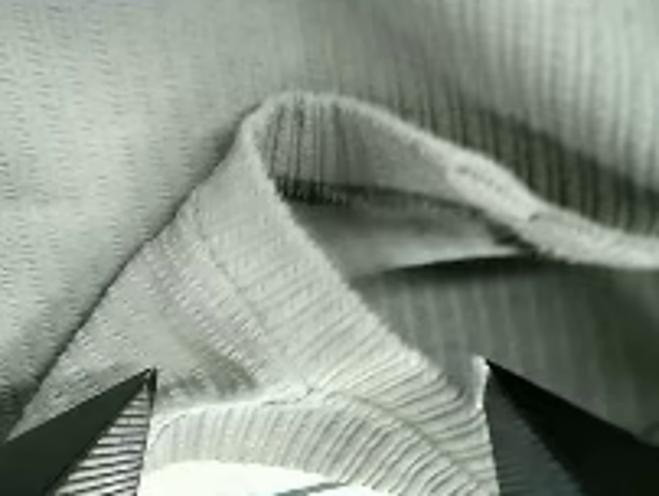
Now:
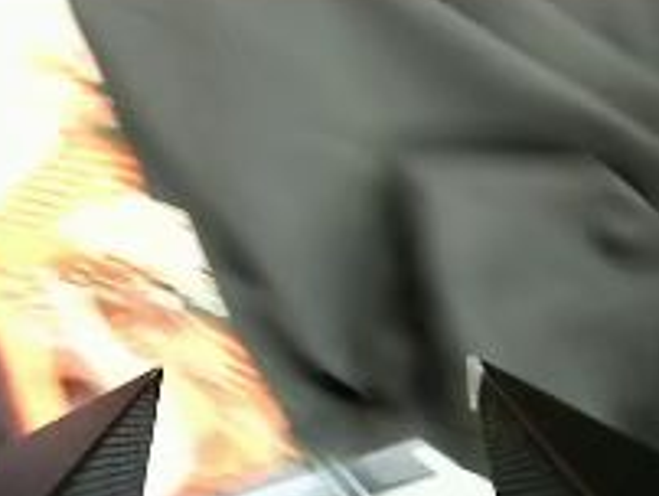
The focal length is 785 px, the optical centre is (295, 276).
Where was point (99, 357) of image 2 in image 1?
out of view
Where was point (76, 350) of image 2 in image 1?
out of view
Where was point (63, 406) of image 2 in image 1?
out of view
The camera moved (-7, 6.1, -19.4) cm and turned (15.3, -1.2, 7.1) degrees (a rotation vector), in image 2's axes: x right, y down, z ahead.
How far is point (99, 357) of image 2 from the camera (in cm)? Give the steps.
Match in image 1: out of view, so can't triangulate
Depth by eye ≈ 35.7 cm
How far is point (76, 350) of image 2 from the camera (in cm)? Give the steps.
Match in image 1: out of view, so can't triangulate
Depth by eye ≈ 35.4 cm
